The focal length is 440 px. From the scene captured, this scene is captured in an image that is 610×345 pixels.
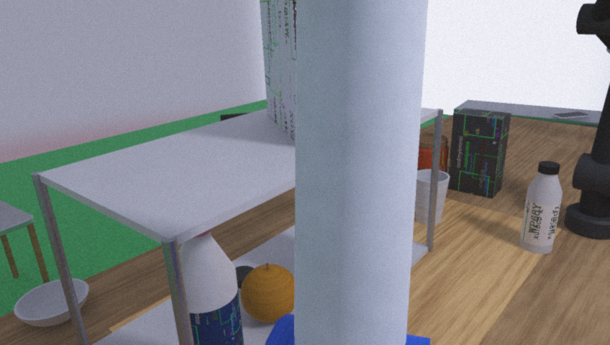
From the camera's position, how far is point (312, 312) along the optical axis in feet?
0.778

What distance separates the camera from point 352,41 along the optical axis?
0.200 metres

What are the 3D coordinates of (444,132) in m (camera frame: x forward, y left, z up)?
(1.407, -0.444, 0.127)

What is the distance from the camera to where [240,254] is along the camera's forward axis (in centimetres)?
76.8

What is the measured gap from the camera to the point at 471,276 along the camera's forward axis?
681 millimetres

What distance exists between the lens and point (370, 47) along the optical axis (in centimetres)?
19.9

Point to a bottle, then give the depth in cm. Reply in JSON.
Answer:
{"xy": [211, 292], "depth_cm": 41.3}

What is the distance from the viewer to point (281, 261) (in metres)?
0.723

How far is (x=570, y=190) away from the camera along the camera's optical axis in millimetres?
966

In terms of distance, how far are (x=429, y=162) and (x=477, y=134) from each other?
116 millimetres

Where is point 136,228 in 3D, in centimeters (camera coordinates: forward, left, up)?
(35.6, 13.6, -4.5)

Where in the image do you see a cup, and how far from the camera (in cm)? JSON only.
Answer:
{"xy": [424, 195], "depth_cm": 81.3}

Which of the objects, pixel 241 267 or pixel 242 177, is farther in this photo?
pixel 241 267

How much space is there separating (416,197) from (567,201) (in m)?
0.342

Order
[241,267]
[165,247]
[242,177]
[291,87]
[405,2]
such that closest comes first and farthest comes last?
[405,2]
[165,247]
[242,177]
[291,87]
[241,267]

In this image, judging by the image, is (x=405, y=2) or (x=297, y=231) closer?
(x=405, y=2)

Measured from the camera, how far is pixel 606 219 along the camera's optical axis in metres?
0.764

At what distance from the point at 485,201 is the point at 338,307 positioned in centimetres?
78.7

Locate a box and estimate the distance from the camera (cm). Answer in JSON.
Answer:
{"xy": [478, 152], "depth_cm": 92.5}

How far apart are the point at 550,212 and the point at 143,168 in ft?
2.005
